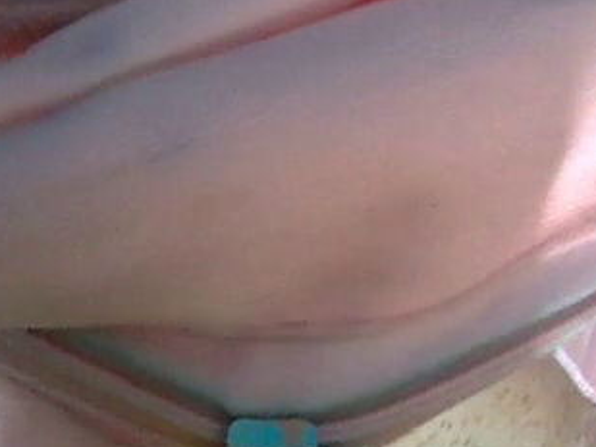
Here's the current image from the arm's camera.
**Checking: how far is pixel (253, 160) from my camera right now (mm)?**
83 millimeters.

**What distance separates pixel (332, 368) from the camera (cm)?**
8.4 centimeters.

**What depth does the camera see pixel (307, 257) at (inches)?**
3.4 inches.

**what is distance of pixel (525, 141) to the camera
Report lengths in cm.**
9.0 centimeters.

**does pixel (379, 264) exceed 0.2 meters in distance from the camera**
No.

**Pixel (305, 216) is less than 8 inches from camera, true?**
Yes.

